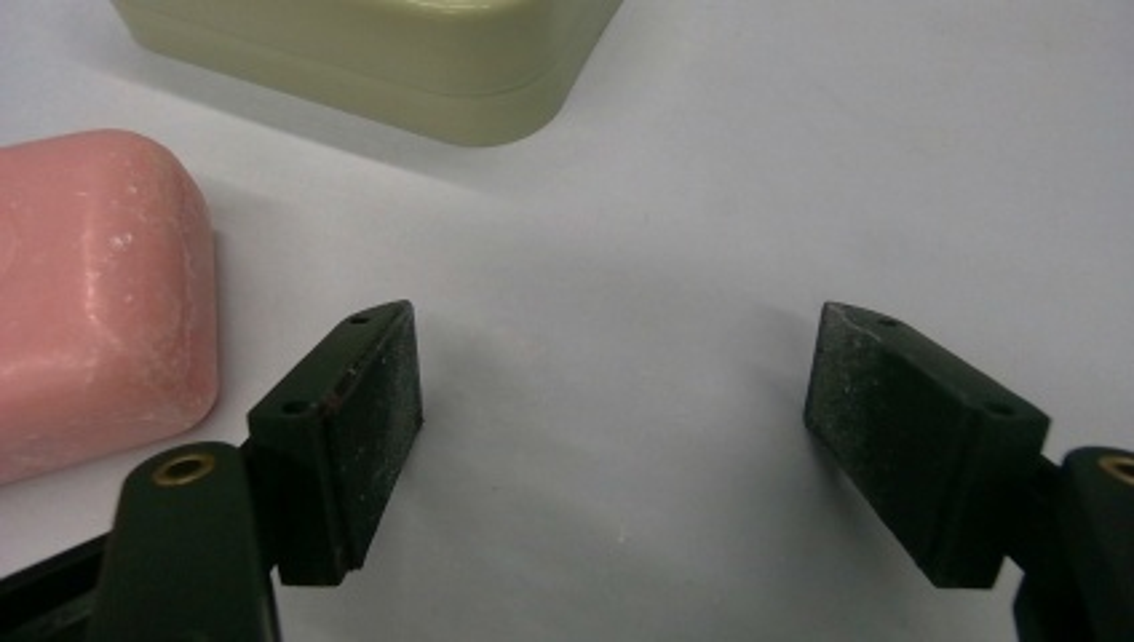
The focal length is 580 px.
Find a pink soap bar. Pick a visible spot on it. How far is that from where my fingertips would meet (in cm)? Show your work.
Where the fingertips would meet: at (612, 354), depth ≈ 11.2 cm
Pink soap bar: at (108, 279), depth ≈ 8.6 cm
Forward = object depth − fingertip depth = 8.6 − 11.2 = -2.6 cm
Right of the fingertips ≈ -7.7 cm
Down from the fingertips ≈ -1.3 cm
Total distance = √(forward² + right² + down²) = √((-2.6)² + (-7.7)² + (-1.3)²) = 8.2 cm
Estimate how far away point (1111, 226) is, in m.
0.13
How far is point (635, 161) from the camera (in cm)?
13.3
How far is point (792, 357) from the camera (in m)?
0.11
